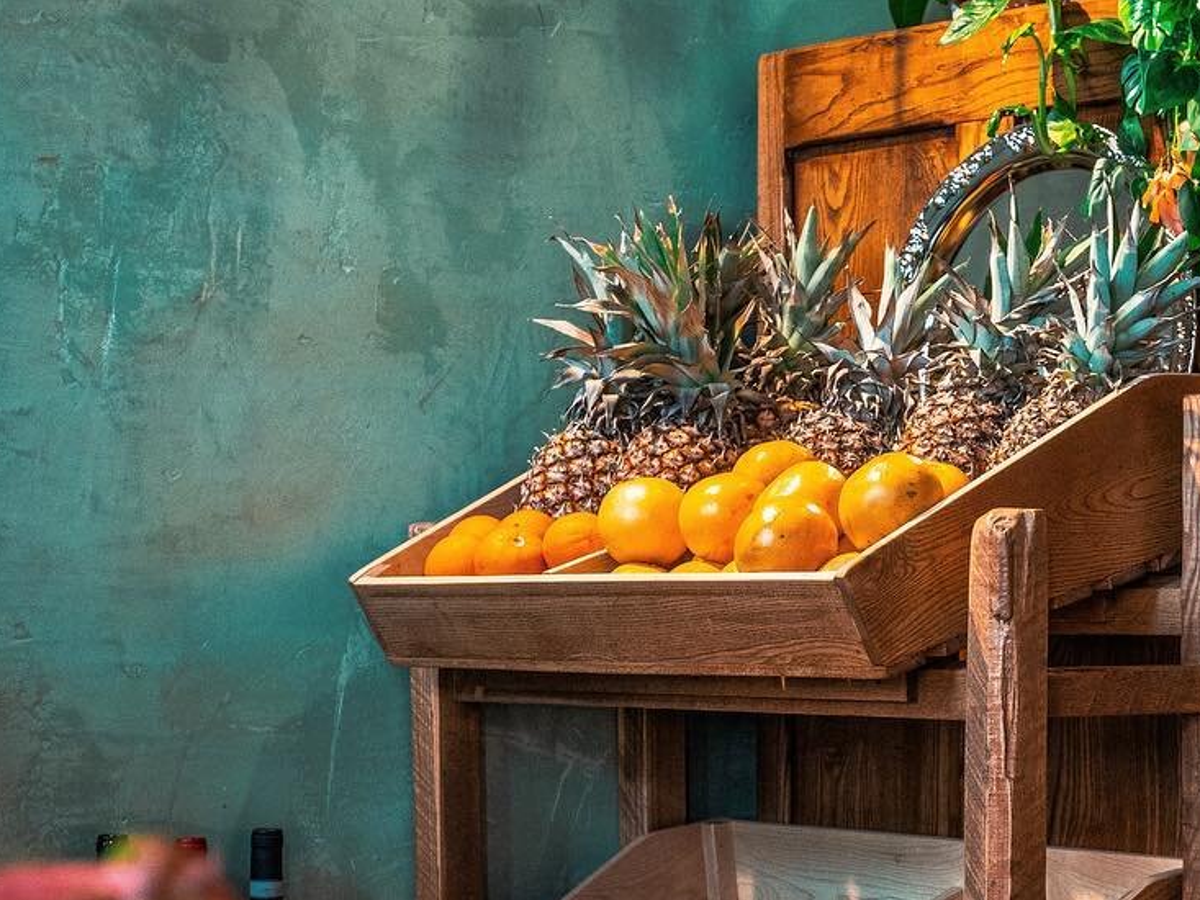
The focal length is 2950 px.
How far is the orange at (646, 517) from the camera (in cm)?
273.4
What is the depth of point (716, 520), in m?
2.676
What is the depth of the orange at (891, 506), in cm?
253.1
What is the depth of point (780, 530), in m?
2.553
